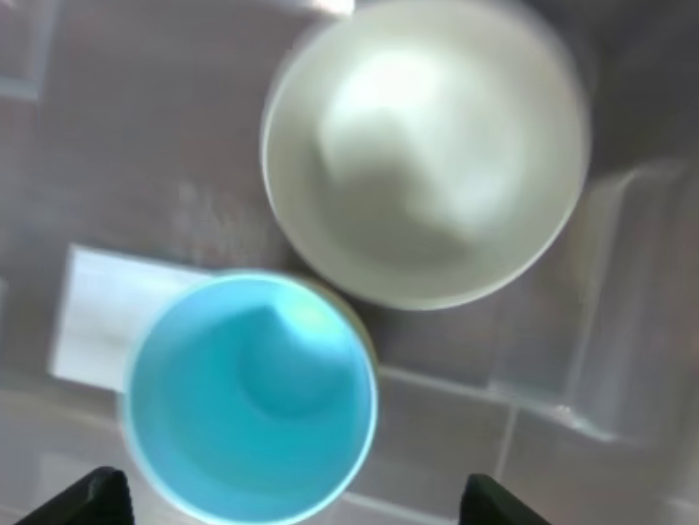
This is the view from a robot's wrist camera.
- Sideways direction to move the gripper away from the white bowl at (424, 128)?
- left
- quick one: does the blue bowl at (251, 376) move right or left to get to the white bowl at (424, 128)?
- right
- Vertically in the frame, which direction is the white bowl at (424, 128) from the blue bowl at (251, 376): down or up?
- up
